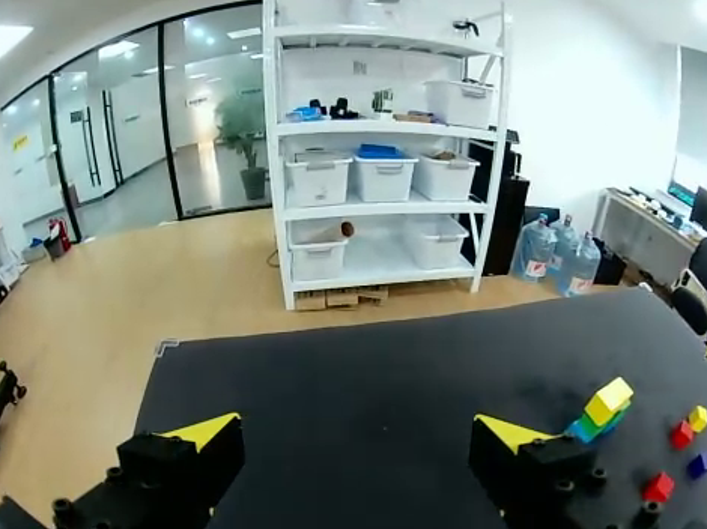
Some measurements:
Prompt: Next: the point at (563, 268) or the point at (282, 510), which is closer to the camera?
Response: The point at (282, 510)

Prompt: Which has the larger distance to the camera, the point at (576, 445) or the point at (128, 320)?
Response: The point at (128, 320)

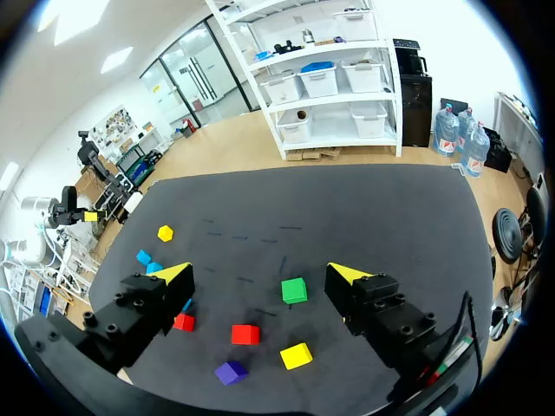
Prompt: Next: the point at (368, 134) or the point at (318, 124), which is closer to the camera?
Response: The point at (368, 134)

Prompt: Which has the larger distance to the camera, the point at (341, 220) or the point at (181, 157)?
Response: The point at (181, 157)

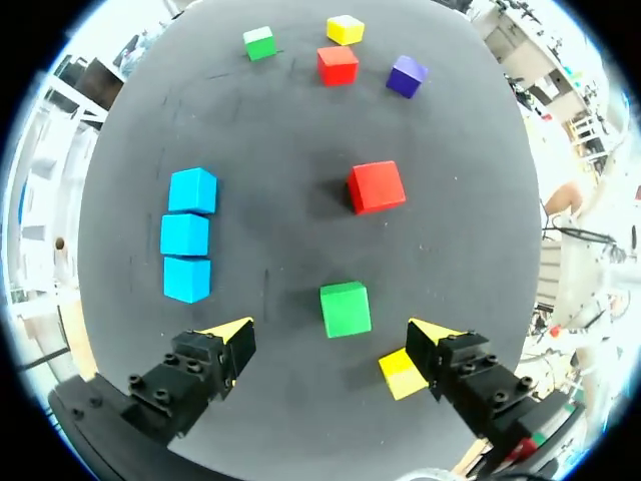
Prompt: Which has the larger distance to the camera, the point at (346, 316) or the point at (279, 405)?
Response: The point at (279, 405)

